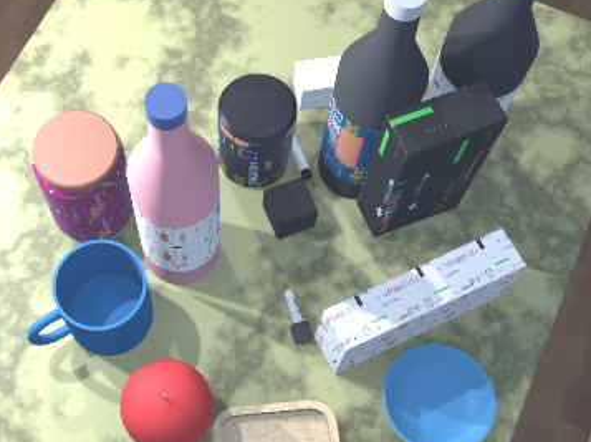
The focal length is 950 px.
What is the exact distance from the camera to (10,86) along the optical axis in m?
0.992

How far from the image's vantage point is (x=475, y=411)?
89.3cm

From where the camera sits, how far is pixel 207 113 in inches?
39.23

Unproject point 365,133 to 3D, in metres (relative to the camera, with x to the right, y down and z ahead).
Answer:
(0.060, -0.077, 0.839)

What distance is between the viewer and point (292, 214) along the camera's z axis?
0.917 m

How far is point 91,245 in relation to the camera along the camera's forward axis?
84.2 centimetres

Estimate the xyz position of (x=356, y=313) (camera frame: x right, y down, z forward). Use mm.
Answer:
(51, 79, 833)

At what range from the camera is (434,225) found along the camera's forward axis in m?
0.967

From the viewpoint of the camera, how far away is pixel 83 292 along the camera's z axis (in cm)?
90.9

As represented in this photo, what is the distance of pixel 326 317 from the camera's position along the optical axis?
2.731ft

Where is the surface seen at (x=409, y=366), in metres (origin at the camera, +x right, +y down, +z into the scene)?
(0.103, 0.134, 0.902)

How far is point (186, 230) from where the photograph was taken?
79.3 cm

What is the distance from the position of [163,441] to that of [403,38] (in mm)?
387
